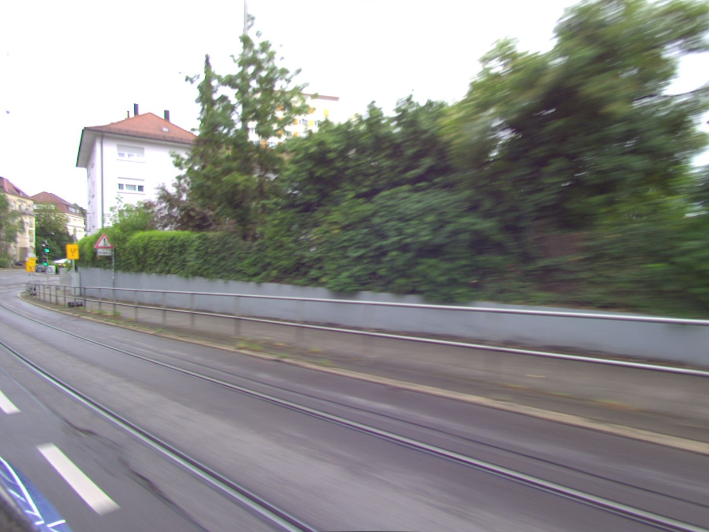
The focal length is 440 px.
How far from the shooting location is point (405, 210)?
897 centimetres

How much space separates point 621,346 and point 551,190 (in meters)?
2.53

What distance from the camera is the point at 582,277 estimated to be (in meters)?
6.92

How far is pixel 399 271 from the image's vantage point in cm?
917

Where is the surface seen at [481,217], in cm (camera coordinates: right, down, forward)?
(230, -84, 788)

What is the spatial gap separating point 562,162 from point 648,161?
1.18 meters

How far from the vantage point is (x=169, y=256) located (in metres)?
17.4

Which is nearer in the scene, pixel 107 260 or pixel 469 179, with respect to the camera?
pixel 469 179

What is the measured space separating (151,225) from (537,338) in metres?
18.1

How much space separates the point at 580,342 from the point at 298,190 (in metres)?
9.86

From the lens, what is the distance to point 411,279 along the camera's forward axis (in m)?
9.00

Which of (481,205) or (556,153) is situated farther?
(481,205)

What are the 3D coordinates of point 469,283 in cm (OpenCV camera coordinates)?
(221, 33, 837)

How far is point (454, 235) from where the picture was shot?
8337 mm

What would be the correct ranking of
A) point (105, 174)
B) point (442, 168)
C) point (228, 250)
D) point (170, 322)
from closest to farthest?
point (442, 168) < point (170, 322) < point (228, 250) < point (105, 174)

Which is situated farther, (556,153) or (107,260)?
(107,260)

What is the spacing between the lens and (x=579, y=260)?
6.96 meters

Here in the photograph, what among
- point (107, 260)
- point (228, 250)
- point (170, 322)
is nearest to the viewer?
point (170, 322)

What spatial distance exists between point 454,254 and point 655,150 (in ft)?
11.9

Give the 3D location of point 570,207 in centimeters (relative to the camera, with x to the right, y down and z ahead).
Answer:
(362, -95, 728)

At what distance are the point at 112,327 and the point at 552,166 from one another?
11.7 meters

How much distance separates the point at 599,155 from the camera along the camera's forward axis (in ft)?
21.4

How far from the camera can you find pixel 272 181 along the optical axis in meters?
13.4
